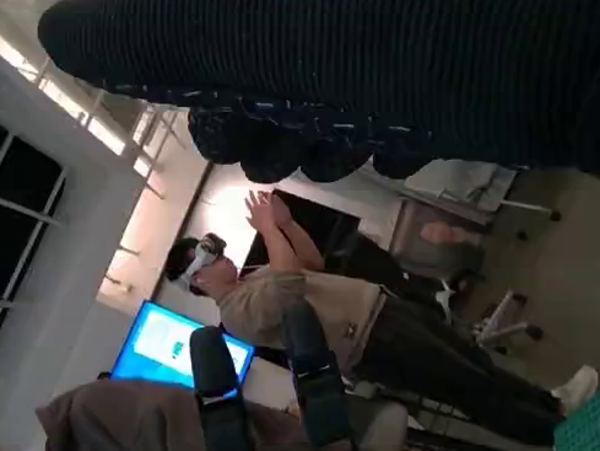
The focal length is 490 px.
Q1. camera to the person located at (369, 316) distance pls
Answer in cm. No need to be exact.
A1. 119

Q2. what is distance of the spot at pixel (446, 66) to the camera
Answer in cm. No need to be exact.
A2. 6

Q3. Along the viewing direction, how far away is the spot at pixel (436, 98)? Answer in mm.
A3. 67

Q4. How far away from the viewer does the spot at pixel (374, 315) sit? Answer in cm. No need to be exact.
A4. 120

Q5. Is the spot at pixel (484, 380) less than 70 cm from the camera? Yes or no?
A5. no

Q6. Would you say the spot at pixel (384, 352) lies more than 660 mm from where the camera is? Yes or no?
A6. yes

